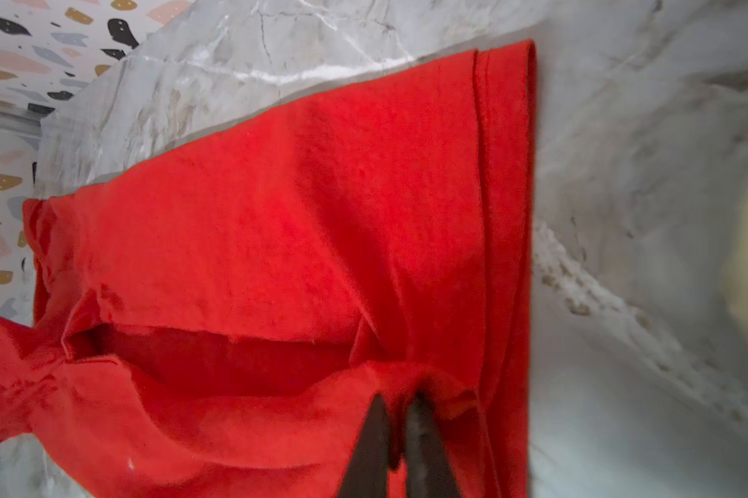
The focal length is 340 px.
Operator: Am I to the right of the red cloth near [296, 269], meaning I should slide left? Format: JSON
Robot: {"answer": true}
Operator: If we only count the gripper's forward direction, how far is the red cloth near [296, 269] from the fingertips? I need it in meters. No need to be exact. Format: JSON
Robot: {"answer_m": 0.08}
